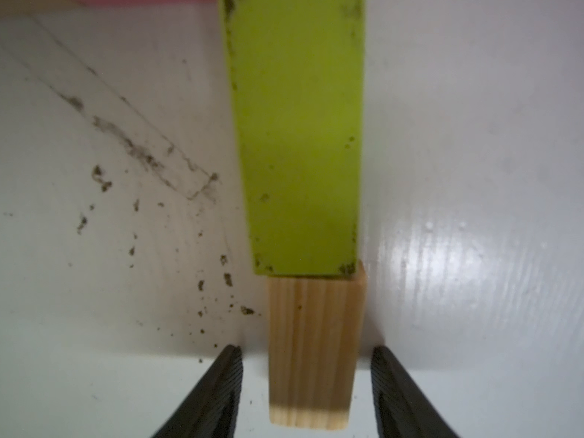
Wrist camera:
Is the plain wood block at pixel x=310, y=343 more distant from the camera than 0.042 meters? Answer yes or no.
Yes.
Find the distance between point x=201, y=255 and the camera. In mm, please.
86 millimeters.
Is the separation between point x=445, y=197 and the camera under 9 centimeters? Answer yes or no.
Yes.
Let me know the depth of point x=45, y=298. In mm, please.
100 millimeters.
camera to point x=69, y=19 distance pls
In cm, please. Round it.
7 centimeters.
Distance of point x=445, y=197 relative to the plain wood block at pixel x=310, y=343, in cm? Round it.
6 centimeters.
